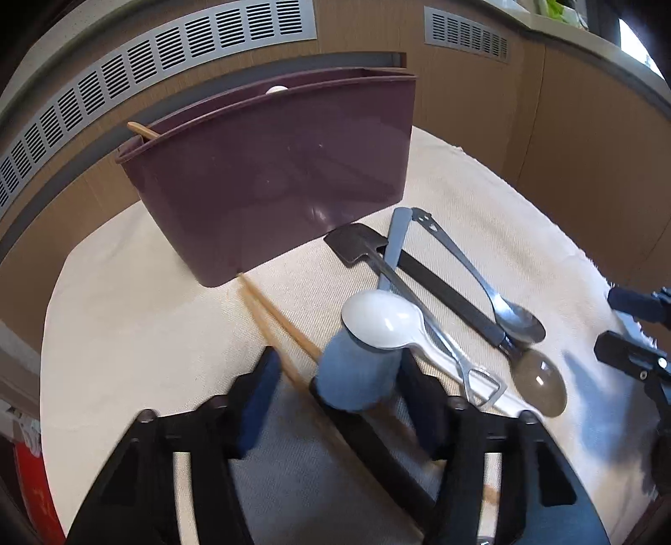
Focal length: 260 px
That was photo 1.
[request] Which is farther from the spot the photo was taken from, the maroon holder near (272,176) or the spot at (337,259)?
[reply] The spot at (337,259)
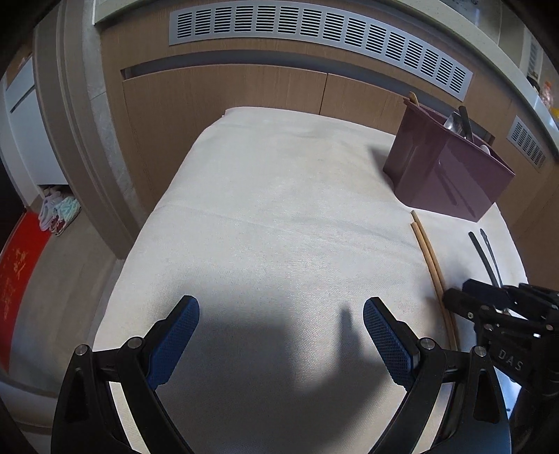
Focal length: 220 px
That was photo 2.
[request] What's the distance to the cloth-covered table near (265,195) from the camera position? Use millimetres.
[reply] 198 mm
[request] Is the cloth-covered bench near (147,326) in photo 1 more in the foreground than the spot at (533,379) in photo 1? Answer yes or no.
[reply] No
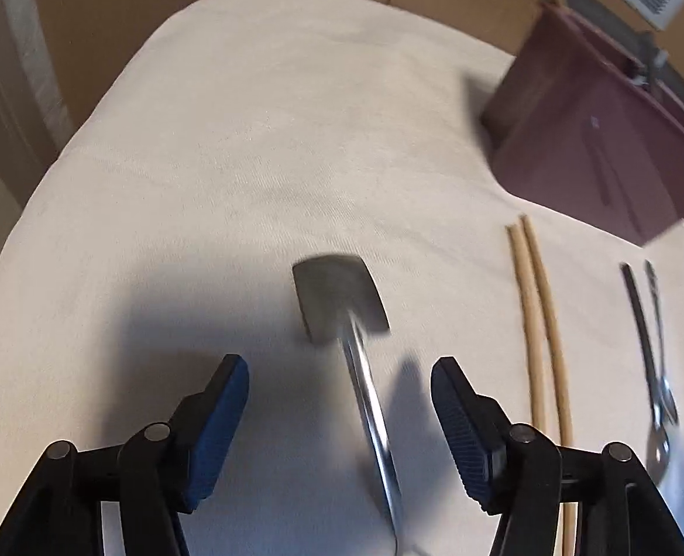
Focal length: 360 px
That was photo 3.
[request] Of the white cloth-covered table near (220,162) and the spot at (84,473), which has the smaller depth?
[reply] The spot at (84,473)
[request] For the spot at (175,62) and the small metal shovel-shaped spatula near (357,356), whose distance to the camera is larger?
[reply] The spot at (175,62)
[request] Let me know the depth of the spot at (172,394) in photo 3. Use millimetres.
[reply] 118 mm
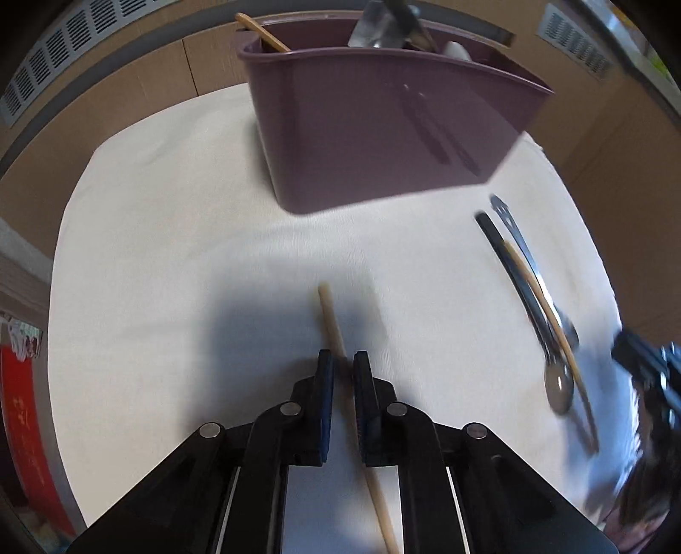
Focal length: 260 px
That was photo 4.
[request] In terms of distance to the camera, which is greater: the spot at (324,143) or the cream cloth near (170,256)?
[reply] The cream cloth near (170,256)
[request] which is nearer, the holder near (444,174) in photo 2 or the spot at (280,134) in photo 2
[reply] The holder near (444,174) in photo 2
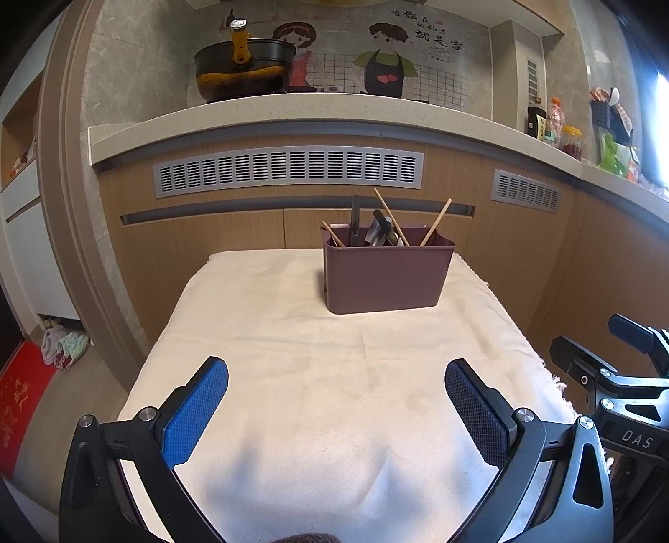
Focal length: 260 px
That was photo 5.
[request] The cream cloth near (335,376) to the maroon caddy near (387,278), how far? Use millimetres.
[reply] 150 mm
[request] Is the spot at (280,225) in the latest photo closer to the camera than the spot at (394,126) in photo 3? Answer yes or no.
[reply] No
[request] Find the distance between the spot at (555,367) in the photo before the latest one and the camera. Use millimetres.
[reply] 138 mm
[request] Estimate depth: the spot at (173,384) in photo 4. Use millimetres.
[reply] 124 mm
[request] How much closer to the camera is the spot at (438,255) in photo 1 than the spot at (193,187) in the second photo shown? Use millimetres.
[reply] 33 mm
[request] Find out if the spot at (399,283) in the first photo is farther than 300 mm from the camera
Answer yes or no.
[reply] No
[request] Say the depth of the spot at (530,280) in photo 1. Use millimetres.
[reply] 141 mm
